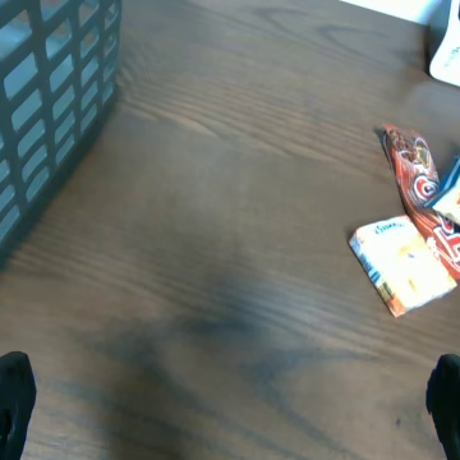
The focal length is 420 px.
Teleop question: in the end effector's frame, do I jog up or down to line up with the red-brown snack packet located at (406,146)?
down
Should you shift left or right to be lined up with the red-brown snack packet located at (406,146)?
right
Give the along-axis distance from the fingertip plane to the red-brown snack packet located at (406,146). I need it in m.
about 0.342 m
